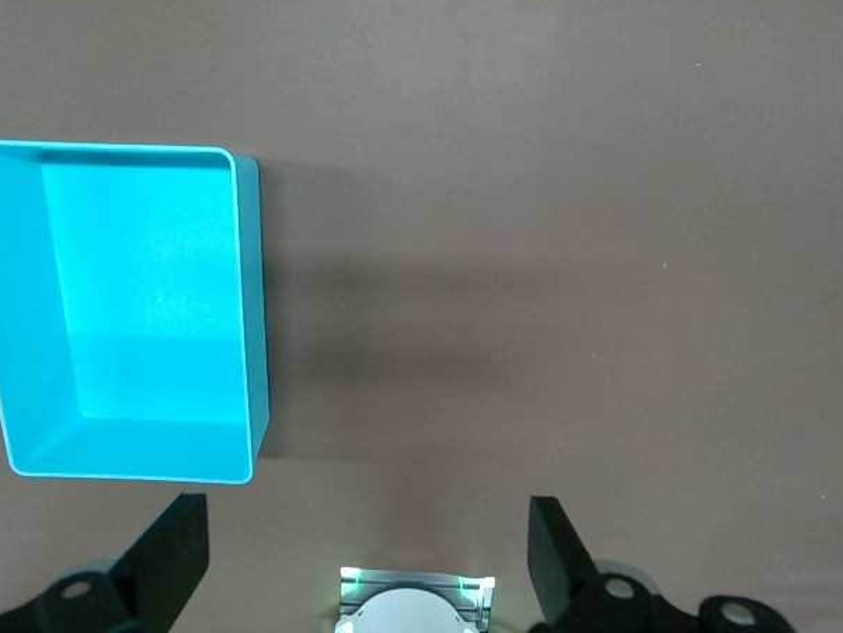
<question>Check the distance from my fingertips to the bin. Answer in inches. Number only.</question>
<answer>15.6</answer>
